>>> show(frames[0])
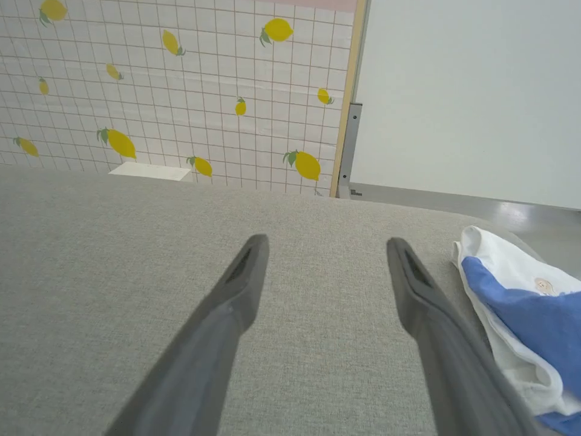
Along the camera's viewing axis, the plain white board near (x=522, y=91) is eighty-seven centimetres out.
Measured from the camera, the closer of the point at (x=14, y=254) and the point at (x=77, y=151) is the point at (x=14, y=254).
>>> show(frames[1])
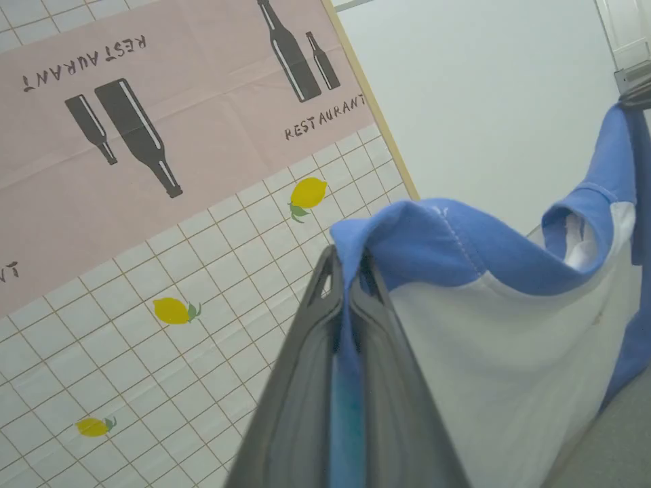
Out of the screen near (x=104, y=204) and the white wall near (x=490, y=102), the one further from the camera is the white wall.
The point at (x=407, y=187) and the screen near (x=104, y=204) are fifty-one centimetres apart.
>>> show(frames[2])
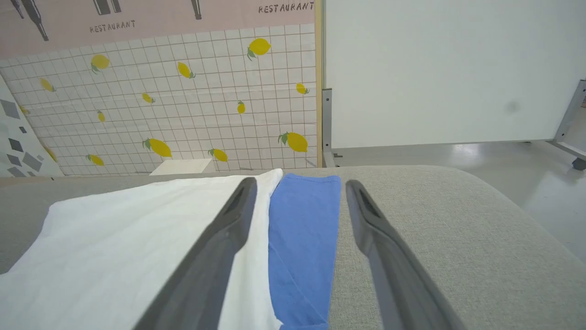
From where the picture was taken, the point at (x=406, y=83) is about ninety-four centimetres away.
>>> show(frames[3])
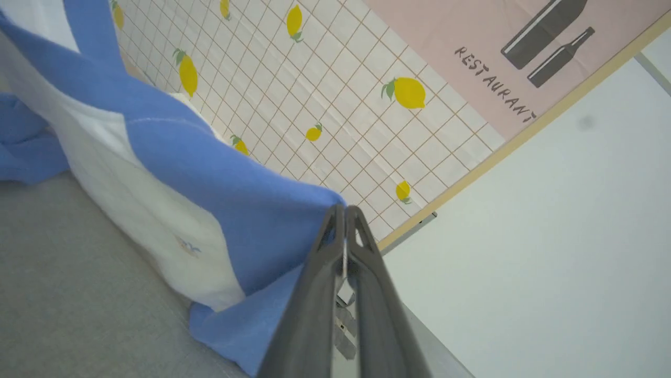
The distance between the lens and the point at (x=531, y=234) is sixty-two centimetres.
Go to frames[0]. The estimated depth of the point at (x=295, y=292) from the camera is twenty-eight centimetres.
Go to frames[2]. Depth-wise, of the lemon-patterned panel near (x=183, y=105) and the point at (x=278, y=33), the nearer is the point at (x=278, y=33).
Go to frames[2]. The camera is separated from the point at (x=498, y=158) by one hundred five centimetres.
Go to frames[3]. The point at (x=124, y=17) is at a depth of sixty-nine centimetres.
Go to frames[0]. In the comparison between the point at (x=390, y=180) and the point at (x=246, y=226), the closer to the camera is the point at (x=246, y=226).
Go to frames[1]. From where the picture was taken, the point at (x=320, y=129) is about fifty-seven centimetres away.
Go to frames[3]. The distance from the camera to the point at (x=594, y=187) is fifty-four centimetres.
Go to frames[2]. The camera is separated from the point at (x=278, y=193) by thirty-six centimetres.
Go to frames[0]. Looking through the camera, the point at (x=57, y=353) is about twenty-two centimetres away.
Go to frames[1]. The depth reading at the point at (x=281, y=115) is fifty-five centimetres.
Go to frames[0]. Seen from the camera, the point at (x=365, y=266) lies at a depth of thirty-two centimetres.
